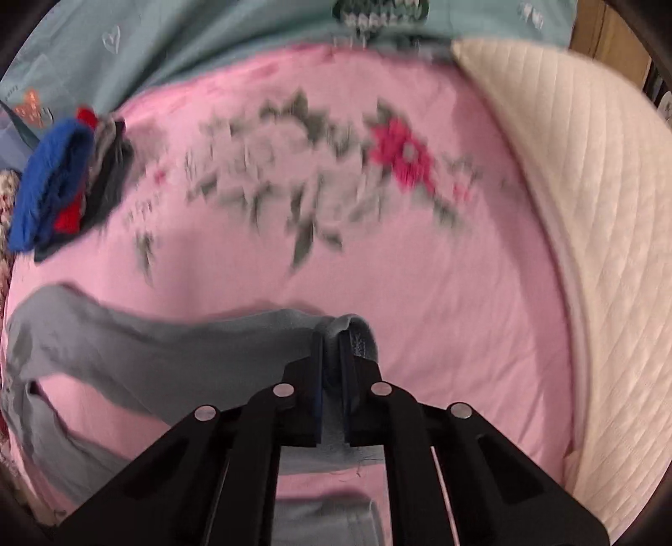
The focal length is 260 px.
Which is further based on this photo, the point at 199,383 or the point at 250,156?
the point at 250,156

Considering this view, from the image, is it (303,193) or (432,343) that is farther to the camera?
(303,193)

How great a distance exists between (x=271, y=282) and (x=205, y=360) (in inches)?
3.08

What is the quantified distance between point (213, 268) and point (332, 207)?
4.10 inches

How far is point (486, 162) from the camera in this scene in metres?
0.215

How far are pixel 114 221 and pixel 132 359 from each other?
168 millimetres

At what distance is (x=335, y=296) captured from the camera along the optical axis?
172mm

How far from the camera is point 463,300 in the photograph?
0.555 ft

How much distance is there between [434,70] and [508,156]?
0.519 ft

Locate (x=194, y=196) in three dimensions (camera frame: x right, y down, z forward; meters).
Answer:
(-0.131, -0.074, 0.211)

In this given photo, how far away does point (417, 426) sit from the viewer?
60 millimetres

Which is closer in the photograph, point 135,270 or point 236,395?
point 236,395

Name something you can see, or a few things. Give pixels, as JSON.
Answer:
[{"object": "cream quilted cover", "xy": [596, 261]}]

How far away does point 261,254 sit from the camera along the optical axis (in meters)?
0.186

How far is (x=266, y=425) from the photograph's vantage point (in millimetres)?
62

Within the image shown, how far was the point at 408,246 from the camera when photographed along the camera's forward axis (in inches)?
7.13

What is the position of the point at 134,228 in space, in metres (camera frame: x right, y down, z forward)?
(-0.210, -0.050, 0.211)

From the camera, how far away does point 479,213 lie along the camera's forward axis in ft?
0.640
